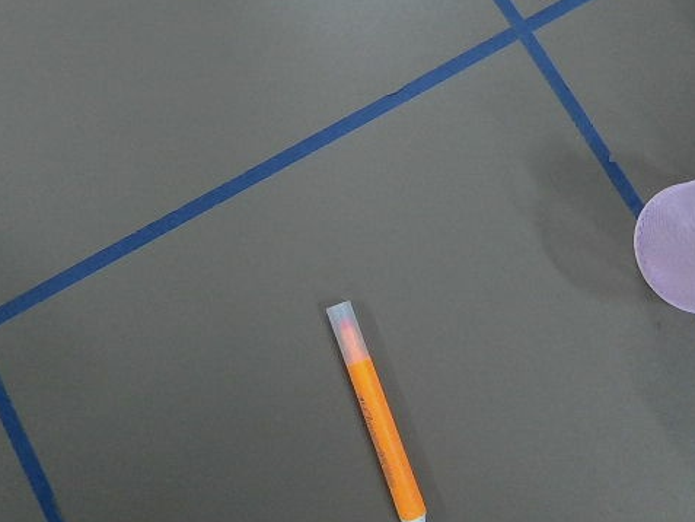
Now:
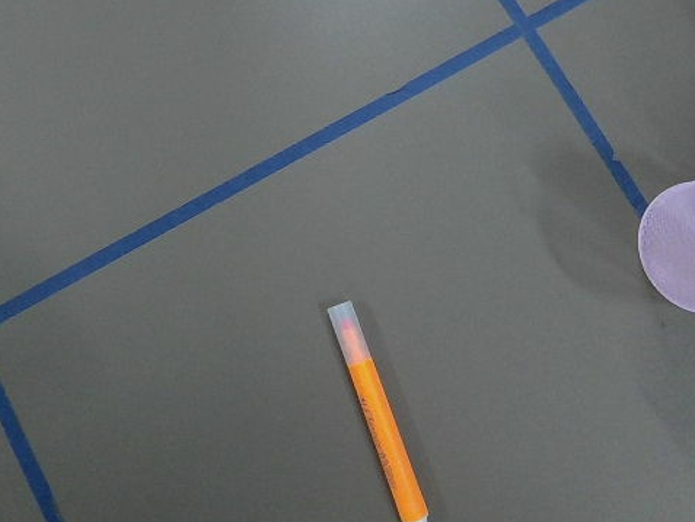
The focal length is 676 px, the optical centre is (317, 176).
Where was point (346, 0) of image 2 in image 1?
[344, 3]
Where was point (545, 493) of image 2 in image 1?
[542, 492]
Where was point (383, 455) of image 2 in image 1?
[382, 454]
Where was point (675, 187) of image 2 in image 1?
[670, 188]
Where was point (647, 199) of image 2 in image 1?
[643, 200]
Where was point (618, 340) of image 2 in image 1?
[614, 340]
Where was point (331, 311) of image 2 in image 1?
[330, 311]
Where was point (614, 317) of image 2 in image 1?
[610, 317]
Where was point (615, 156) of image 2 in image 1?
[611, 158]
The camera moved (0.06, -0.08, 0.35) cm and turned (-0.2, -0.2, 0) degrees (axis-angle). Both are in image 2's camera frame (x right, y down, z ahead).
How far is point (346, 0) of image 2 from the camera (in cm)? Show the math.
Match in image 1: (344, 3)
Lens distortion: small
Without the rotation = (344, 3) rotated by (0.2, 0.2, 0) degrees = (346, 0)
Parallax in x = 346 - 346 = 0 px, too small to triangulate
Estimated depth: about 45.0 cm
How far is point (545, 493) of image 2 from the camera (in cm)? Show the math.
Match in image 1: (542, 492)
Lens distortion: small
Without the rotation = (542, 492) rotated by (0.2, 0.2, 0) degrees = (544, 489)
Parallax in y = 489 - 493 = -4 px, too small to triangulate
Estimated depth: about 39.6 cm
